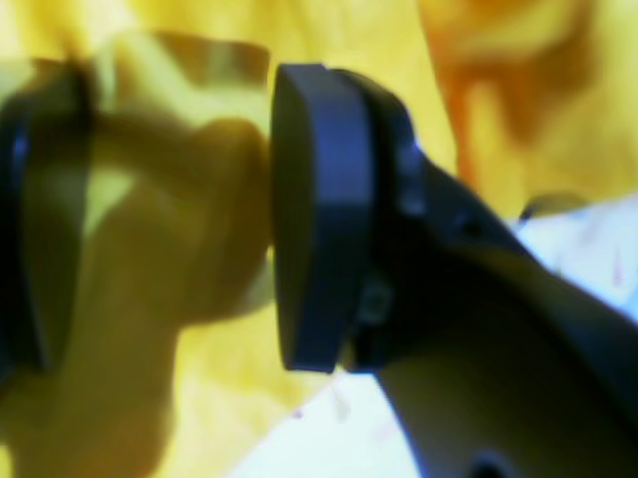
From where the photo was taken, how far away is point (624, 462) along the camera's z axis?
2.50 inches

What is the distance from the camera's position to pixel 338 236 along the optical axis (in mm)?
90

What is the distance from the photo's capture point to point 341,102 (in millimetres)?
95

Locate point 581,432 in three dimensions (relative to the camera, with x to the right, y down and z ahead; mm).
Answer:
(22, 16, 68)

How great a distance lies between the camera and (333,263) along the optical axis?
9.2 centimetres

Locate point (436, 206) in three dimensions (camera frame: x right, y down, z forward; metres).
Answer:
(0.014, -0.004, 0.091)

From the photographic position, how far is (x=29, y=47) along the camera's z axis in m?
0.102

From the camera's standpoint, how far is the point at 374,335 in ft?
0.327

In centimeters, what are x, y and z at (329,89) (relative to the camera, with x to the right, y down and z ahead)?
(0.1, -2.1, 9.8)

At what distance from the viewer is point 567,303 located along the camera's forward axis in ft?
0.245

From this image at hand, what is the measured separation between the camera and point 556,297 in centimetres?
7.5

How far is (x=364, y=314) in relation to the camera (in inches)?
3.82
